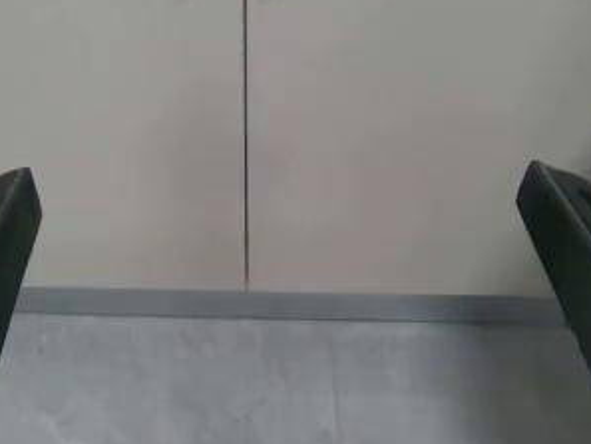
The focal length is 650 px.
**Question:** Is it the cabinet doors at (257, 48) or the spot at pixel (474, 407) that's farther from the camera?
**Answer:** The spot at pixel (474, 407).

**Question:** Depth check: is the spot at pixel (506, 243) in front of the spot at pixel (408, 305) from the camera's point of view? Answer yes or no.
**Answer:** Yes.

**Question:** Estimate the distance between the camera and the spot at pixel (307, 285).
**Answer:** 824 mm.

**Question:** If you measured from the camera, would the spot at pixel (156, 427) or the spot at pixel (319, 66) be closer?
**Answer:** The spot at pixel (319, 66).

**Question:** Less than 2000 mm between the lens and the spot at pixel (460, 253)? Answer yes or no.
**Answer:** Yes.

